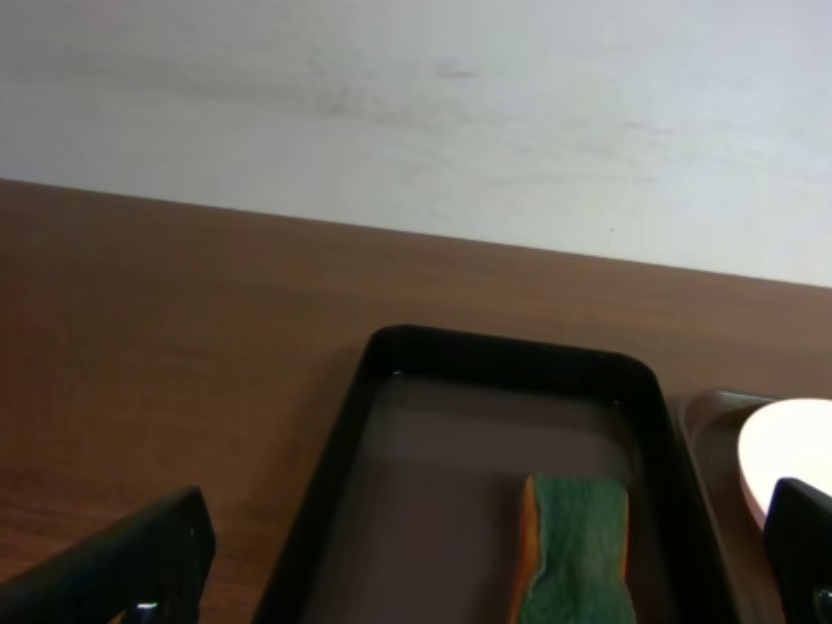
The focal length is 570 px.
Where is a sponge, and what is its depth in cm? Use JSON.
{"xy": [570, 584], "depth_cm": 24.1}
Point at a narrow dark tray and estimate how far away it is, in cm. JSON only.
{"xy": [713, 414], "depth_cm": 40.4}
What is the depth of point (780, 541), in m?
0.091
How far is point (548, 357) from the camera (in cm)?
38.6
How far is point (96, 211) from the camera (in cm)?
56.4
